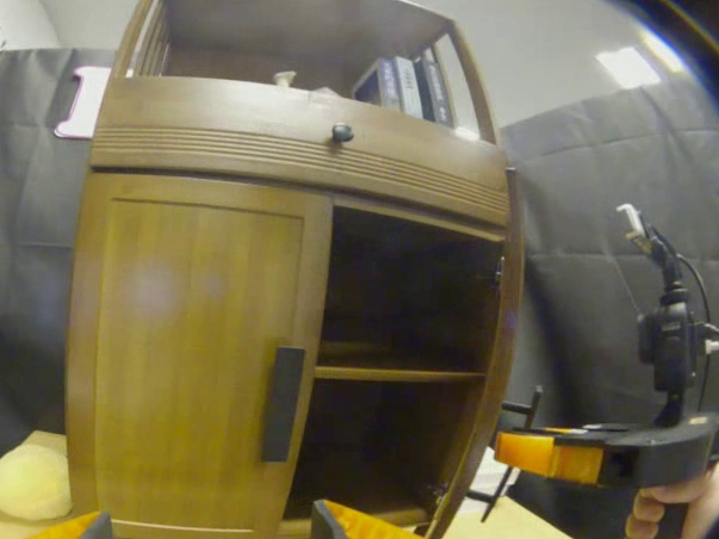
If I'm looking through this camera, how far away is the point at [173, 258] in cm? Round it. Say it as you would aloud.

Forty centimetres

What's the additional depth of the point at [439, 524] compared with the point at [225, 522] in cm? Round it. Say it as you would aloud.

Fourteen centimetres

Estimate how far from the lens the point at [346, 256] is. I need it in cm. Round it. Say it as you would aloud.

Ninety-one centimetres

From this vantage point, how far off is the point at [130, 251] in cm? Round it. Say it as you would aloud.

Thirty-eight centimetres

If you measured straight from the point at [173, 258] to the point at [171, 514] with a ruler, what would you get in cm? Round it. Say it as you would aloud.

Forty centimetres

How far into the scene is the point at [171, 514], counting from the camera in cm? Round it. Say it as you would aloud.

Thirty-seven centimetres

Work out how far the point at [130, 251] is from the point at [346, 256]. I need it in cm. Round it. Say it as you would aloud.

Fifty-eight centimetres

